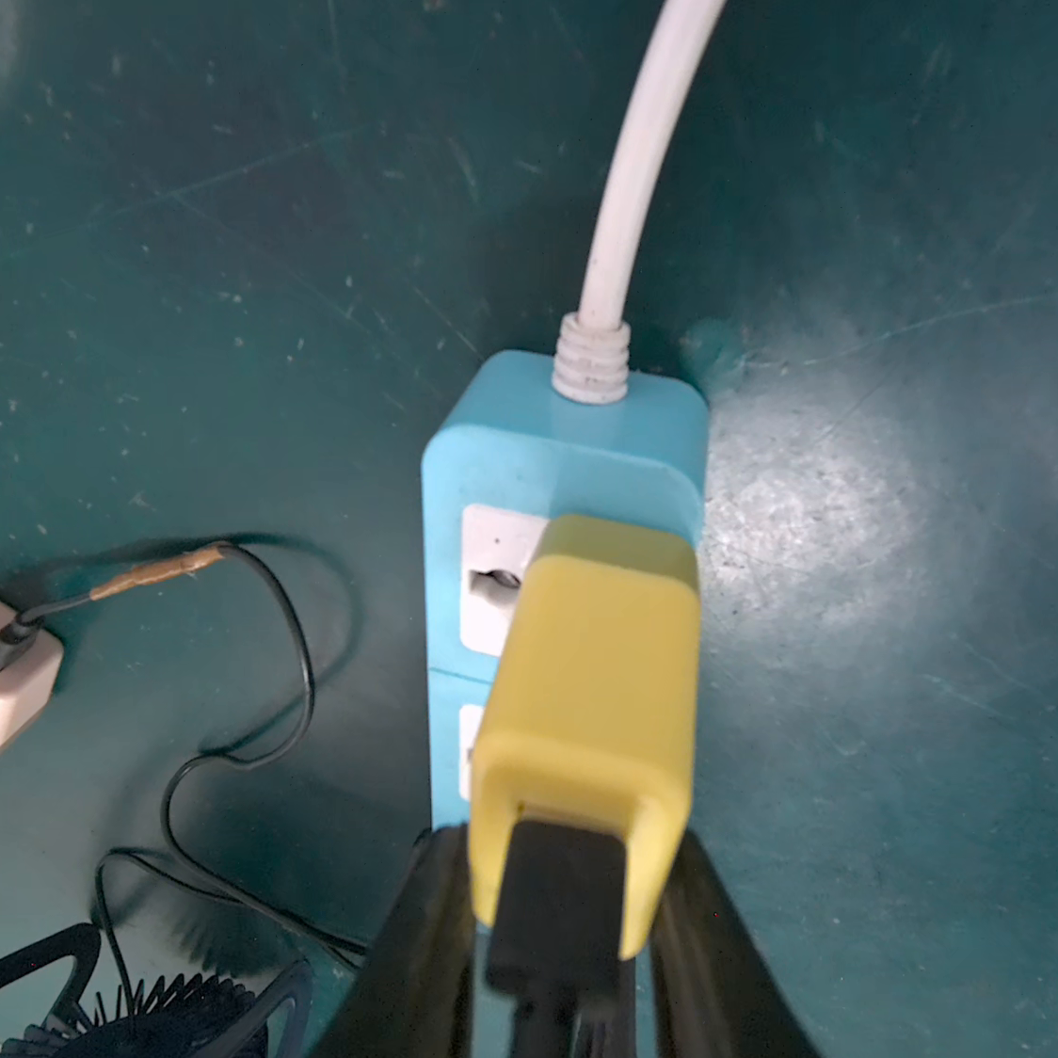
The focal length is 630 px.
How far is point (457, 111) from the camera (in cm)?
11.2
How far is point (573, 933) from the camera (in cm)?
6.4
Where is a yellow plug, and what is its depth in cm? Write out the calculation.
Position in the image: (582, 748)
Opposite edges: (486, 706), (693, 757)
Size in pixels = √((693 - 486)² + (757 - 706)²) = 213 px
Actual size ≈ 2.6 cm
Distance from the camera = focal length · actual size / size in pixels = 630 · 2.6 / 213 = 7.7 cm
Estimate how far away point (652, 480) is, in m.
0.10
